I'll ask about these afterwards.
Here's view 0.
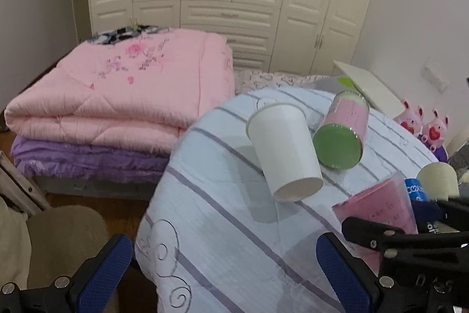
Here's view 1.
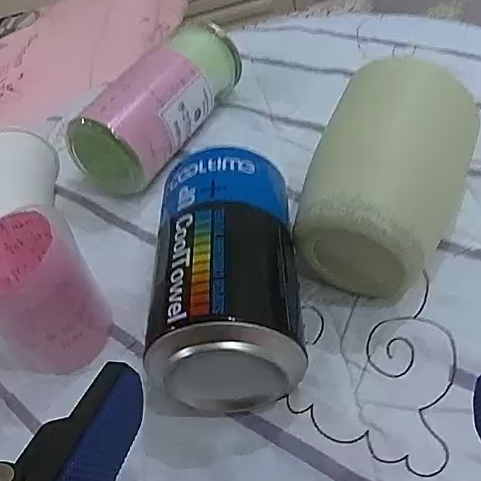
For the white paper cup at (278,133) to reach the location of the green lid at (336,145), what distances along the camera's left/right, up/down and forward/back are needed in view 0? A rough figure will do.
0.08 m to the right, 0.01 m down and 0.03 m forward.
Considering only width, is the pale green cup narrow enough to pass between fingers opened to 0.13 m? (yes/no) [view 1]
Yes.
